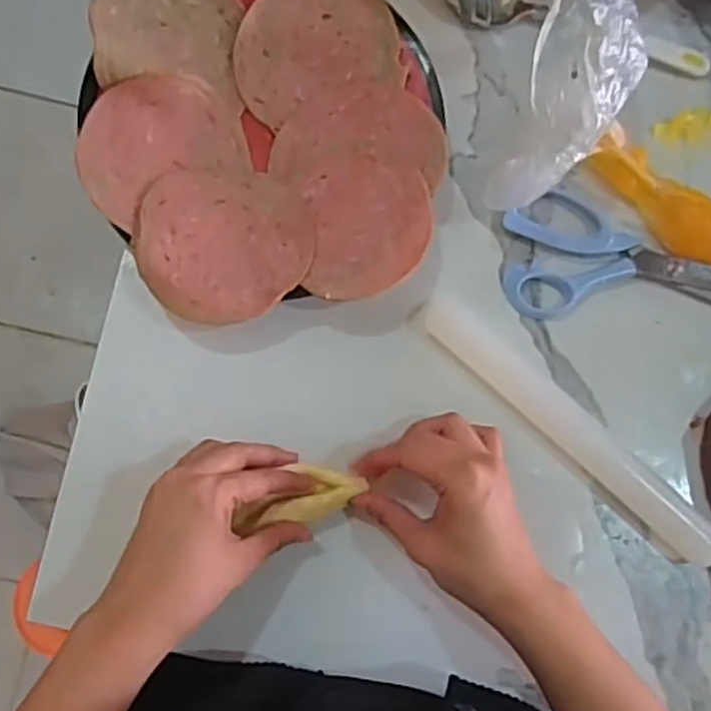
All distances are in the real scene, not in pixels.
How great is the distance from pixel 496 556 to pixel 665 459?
153 millimetres

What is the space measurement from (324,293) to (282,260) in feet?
0.113

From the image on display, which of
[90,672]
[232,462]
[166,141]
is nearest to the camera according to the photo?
[90,672]

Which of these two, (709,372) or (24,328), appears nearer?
(709,372)

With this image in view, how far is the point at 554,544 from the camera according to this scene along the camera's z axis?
0.471 m

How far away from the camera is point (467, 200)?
0.499m

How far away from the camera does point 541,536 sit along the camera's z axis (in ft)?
1.552

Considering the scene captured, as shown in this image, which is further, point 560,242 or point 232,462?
point 560,242

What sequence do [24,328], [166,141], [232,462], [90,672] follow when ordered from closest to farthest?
[90,672]
[232,462]
[166,141]
[24,328]

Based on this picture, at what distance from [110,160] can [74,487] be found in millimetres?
199

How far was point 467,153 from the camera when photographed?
50.7 cm

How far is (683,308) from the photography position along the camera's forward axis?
0.493m

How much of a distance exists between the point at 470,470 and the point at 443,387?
0.312ft

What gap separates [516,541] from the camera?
16.21 inches

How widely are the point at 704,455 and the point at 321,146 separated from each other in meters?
0.310

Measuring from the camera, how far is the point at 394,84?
1.577 feet

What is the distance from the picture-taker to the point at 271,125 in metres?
0.493

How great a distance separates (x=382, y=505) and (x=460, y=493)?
5.8 cm

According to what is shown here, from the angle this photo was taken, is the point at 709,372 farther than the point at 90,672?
Yes

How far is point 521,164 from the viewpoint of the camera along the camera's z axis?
439 millimetres

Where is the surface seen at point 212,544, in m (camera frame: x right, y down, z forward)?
(-0.073, 0.096, 0.380)

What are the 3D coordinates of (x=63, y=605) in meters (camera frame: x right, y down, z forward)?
(-0.170, 0.145, 0.431)

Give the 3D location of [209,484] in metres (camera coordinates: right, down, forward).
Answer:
(-0.074, 0.066, 0.380)
